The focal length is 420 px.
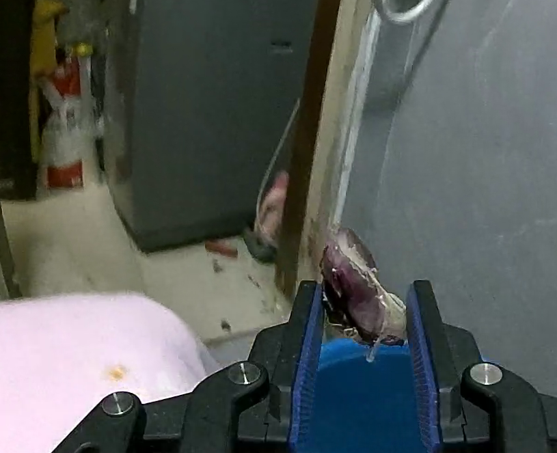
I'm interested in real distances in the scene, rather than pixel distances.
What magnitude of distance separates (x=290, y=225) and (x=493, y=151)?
52.0 cm

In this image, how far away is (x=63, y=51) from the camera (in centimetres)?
132.9

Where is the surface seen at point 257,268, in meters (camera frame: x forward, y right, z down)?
(1.216, -0.063, 0.121)

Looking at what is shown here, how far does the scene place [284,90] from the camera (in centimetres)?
114.3

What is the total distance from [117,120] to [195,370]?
3.460 ft

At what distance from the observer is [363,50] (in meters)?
0.75

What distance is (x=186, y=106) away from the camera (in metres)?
1.02

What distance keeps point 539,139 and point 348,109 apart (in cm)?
37.9

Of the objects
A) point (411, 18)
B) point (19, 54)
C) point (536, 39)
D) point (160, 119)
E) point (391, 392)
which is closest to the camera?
point (391, 392)

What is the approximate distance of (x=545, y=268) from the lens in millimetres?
576

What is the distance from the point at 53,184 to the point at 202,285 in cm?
78.2

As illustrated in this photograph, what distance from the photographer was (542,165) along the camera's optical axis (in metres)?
0.56

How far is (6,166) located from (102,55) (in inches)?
21.20

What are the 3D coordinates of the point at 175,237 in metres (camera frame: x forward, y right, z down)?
(1.220, -0.307, 0.036)

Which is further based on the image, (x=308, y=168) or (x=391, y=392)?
(x=308, y=168)

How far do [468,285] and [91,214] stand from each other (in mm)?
1190

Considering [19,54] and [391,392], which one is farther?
[19,54]

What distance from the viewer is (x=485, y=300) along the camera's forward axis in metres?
0.70

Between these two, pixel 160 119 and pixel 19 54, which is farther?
pixel 19 54

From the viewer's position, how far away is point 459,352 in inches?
3.38

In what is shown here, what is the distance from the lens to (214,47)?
97.8 centimetres

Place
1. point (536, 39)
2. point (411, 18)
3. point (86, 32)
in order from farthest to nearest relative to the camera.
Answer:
point (86, 32) → point (411, 18) → point (536, 39)

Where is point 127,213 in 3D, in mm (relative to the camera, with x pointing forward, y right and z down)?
(1186, -449, -30)
